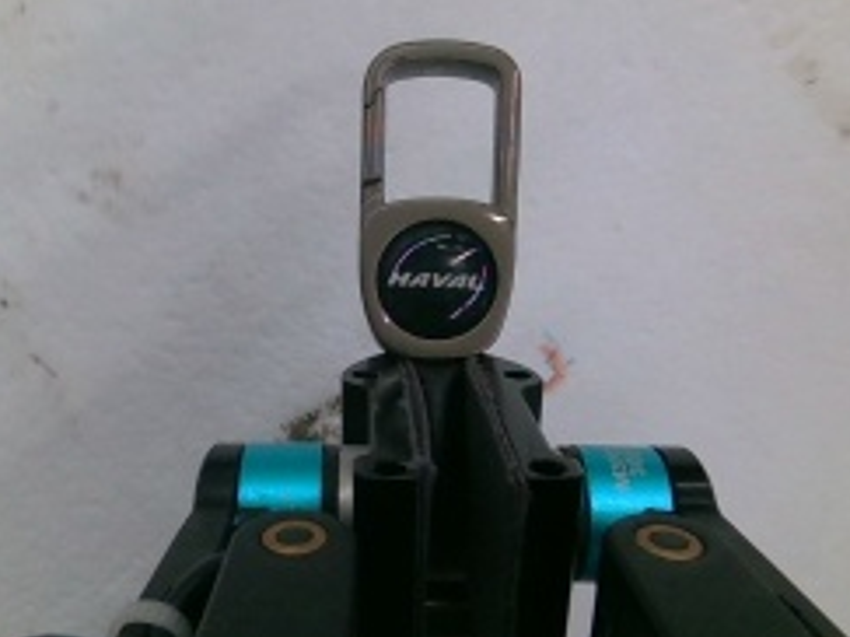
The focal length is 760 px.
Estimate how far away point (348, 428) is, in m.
0.12
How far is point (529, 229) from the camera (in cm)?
17.5
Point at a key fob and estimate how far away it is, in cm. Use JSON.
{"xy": [435, 239], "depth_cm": 11.4}
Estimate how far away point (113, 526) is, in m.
0.17
